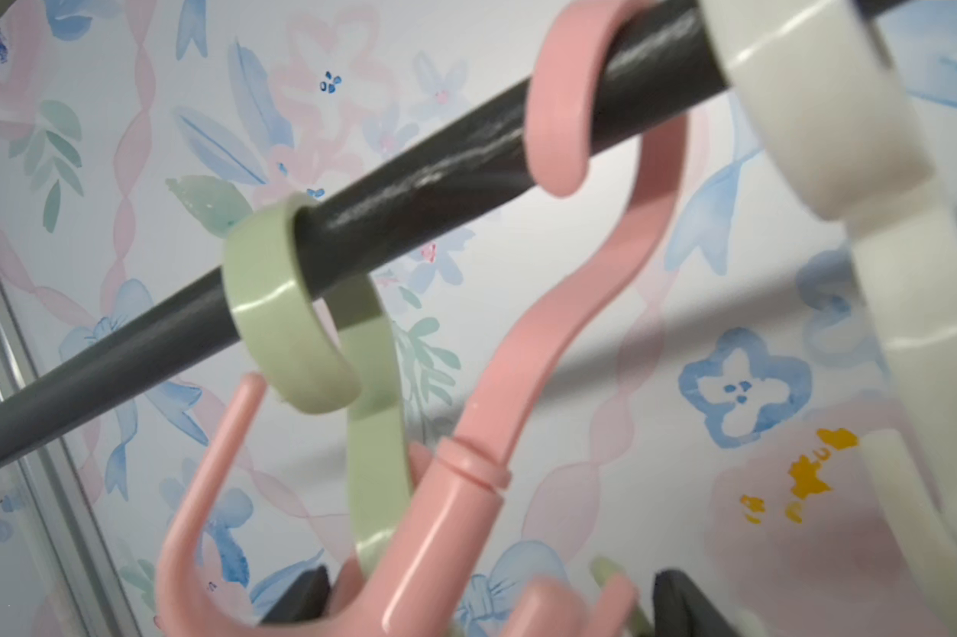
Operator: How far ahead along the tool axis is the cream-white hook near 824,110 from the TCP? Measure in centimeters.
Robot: The cream-white hook near 824,110: 0.6 centimeters.
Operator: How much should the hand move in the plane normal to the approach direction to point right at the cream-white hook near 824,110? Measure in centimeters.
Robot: It's 4.0 centimeters to the right and 8.0 centimeters up in the gripper's frame.
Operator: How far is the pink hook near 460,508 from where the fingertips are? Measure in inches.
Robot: Around 1.2 inches, I'd say.
